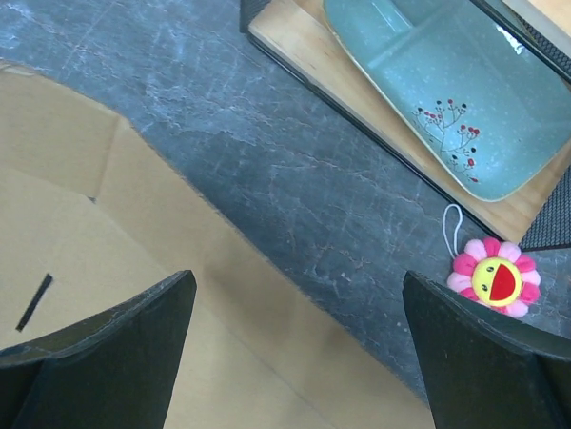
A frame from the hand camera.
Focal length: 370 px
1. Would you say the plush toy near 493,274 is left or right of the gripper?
right
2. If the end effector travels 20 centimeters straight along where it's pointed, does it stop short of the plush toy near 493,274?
no
